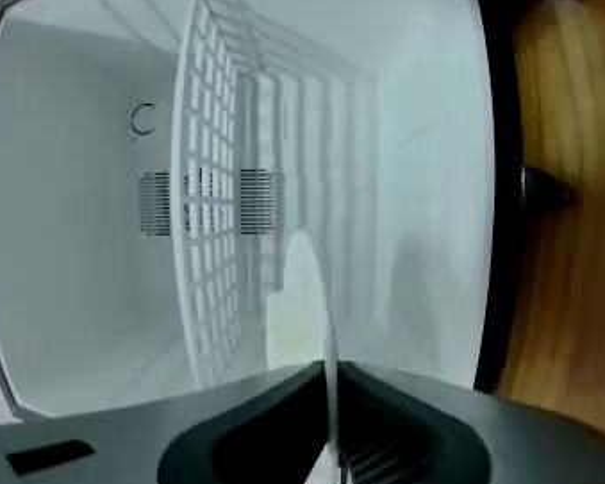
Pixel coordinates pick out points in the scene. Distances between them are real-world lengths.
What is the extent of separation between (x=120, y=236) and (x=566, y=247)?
1.595 ft

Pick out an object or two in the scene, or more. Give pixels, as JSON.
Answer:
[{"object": "thin white disc", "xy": [300, 304]}, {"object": "open fridge", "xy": [75, 233]}]

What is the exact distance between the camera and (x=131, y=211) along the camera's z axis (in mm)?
359

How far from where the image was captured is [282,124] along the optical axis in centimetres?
35.1

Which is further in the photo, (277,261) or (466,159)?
(277,261)

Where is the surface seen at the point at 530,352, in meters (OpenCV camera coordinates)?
(0.176, 0.090, 0.162)

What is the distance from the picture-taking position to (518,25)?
0.14 metres

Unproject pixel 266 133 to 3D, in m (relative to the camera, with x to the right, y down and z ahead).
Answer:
(-0.051, -0.148, 0.352)

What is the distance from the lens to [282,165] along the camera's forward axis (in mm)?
358

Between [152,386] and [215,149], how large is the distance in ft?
0.83

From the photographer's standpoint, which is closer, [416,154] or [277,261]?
[416,154]

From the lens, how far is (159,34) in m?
0.23

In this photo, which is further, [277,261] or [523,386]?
[277,261]

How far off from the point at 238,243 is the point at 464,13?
34.9cm

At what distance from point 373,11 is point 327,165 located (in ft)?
0.65

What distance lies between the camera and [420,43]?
0.21 m

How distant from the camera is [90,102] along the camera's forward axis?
0.27 metres

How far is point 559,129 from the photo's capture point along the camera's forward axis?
13.0 centimetres
